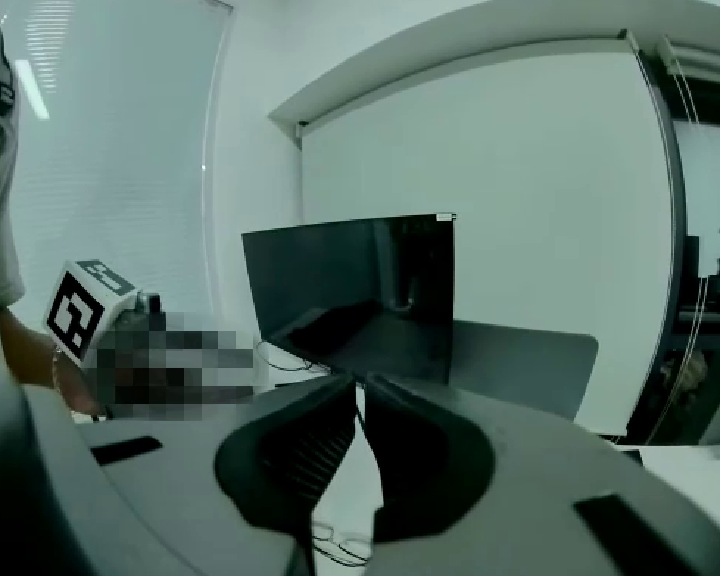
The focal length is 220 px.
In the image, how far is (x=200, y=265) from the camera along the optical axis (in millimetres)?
792

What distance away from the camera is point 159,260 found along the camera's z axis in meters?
0.665

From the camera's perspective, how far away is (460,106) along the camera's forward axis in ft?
1.684

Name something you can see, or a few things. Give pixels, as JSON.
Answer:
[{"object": "glasses", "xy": [334, 545]}]

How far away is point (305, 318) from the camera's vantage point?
0.580 m

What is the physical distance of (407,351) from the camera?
1.391 feet

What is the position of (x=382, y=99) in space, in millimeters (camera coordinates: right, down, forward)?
(84, -692, 655)

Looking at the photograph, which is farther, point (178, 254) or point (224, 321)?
point (224, 321)

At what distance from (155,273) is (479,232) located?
111.0 centimetres

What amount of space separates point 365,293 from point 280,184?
82.3 centimetres

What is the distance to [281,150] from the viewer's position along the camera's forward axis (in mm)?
931

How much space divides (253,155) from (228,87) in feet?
1.139

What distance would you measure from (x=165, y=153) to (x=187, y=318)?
0.656m

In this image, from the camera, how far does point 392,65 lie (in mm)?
550

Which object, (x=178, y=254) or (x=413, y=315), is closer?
(x=413, y=315)

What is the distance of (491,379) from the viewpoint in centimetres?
42.0

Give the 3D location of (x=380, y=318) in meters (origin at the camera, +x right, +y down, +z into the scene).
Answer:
(0.040, 0.061, 0.437)

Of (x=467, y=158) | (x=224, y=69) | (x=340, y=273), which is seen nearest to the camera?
(x=340, y=273)
